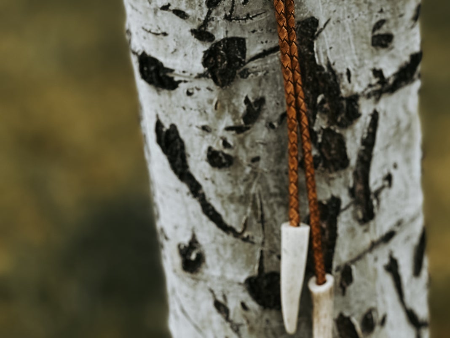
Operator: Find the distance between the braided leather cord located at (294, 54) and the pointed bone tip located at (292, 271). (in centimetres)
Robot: roughly 9 centimetres
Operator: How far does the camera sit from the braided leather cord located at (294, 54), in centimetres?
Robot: roughly 47 centimetres
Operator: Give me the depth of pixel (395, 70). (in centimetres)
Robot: roughly 51 centimetres
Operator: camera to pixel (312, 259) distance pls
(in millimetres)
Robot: roughly 509 millimetres
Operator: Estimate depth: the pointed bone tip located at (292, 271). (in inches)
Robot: roughly 19 inches
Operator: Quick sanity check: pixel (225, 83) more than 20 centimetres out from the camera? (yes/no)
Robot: yes
